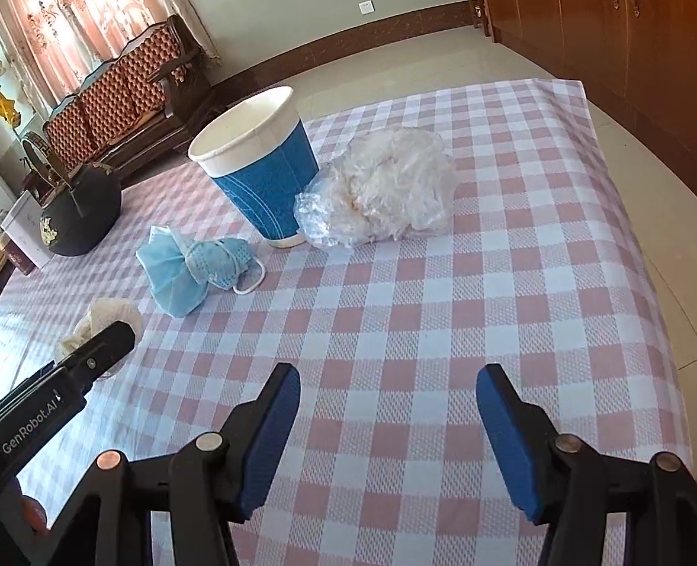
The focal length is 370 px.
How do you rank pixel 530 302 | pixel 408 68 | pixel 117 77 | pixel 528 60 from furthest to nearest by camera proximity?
pixel 117 77 > pixel 408 68 > pixel 528 60 > pixel 530 302

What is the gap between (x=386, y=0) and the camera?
1838mm

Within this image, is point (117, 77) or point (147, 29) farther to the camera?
point (117, 77)

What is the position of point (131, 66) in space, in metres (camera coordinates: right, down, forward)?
(-1.576, -1.485, 1.888)

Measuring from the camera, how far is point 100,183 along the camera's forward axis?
1.265ft

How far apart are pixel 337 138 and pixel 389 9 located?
2307mm

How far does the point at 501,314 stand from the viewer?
0.148 meters

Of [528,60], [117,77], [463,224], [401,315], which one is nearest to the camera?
[401,315]

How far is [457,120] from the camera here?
0.262 metres

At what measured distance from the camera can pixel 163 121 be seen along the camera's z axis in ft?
5.691

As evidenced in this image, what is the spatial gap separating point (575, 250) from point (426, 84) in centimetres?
156.0

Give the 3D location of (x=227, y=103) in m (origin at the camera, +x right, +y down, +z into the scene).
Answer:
(-0.928, -1.306, 2.358)

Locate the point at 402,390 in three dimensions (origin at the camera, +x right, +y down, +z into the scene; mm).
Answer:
(22, 45, 145)

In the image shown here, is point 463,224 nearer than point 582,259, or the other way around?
point 582,259

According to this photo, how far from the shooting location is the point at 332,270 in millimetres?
205

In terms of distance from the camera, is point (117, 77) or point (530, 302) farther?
point (117, 77)

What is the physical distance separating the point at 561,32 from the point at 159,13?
2440mm

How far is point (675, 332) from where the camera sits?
462mm

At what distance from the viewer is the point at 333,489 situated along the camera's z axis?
129 millimetres

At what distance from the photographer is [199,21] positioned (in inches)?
73.13

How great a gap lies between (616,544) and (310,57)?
2.661 metres

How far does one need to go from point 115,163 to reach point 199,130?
0.629 meters

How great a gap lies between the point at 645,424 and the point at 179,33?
2.735 metres
